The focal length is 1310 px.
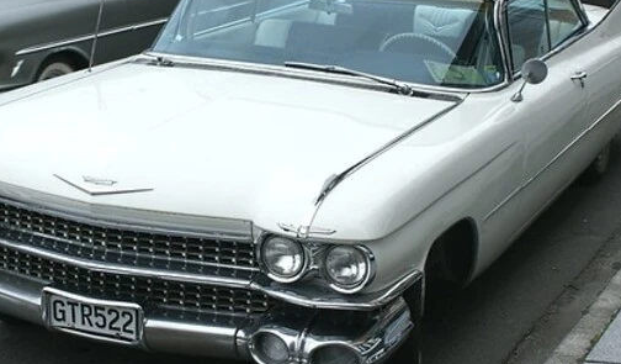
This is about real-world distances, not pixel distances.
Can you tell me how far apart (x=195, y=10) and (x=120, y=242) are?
6.71 ft

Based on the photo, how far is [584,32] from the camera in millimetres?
7442

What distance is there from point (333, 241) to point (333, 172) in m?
0.38

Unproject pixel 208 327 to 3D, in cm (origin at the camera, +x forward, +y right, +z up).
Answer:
(459, -35, -51)

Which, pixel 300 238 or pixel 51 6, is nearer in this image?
pixel 300 238

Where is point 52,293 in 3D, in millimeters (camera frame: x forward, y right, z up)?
(4781, -941, -404)

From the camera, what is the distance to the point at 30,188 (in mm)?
4847

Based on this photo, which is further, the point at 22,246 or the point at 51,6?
the point at 51,6

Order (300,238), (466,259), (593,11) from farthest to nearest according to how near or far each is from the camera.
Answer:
(593,11) > (466,259) > (300,238)

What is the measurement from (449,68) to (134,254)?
188 cm

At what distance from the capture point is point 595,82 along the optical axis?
707cm

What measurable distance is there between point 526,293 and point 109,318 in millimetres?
2495

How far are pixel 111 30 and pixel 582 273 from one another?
13.1 ft

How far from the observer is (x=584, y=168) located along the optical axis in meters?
7.23

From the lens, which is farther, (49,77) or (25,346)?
(49,77)

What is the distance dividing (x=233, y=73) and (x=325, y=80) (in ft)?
1.48

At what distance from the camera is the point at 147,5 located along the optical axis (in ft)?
31.1

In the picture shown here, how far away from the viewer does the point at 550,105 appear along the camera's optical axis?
628 centimetres

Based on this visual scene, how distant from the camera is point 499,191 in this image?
219 inches

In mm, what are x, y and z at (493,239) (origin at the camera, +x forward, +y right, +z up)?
(5601, 779, -246)

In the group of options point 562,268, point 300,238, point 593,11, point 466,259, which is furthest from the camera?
point 593,11

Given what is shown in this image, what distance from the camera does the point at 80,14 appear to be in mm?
8899

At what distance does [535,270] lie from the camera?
6768 millimetres
